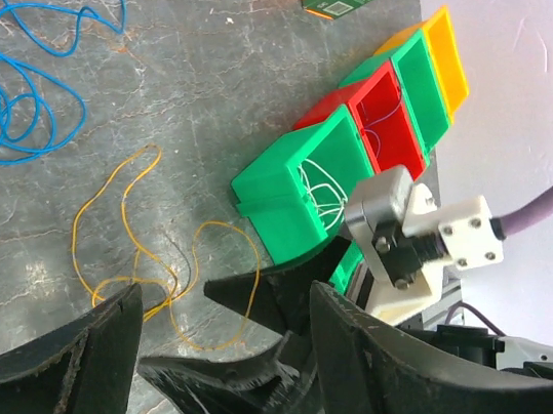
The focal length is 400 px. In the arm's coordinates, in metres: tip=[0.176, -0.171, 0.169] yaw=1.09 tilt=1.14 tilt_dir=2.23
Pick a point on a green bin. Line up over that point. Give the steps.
Green bin: at (276, 175)
Spot straight below the gripper: (63, 293)
Error right in the picture ≈ 0.142 m
Error up in the picture ≈ 0.092 m
Picture right, in the arm's axes = (cos(yaw), sin(yaw)) = (cos(1.09), sin(1.09)) = (0.462, 0.887)
Picture up, in the arm's axes = (-sin(yaw), cos(yaw)) = (-0.887, 0.462)
Move = error right × picture right + error up × picture up = 0.142 × (0.462, 0.887) + 0.092 × (-0.887, 0.462) = (-0.016, 0.168) m
Goal = tip + move = (0.176, -0.171) + (-0.016, 0.168) = (0.160, -0.003) m
Distance to move = √((-0.016)² + 0.168²) = 0.169 m
Lined up before moving (within 0.02 m)? 0.169 ≥ 0.02, so no
